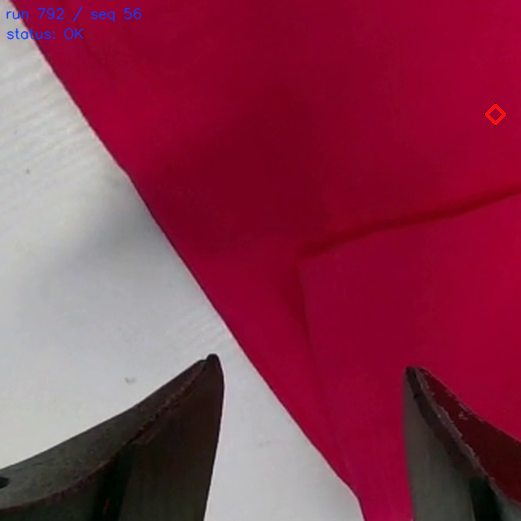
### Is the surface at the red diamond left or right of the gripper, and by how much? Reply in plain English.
Something like 58 mm right.

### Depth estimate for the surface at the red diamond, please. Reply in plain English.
It's 206 mm away.

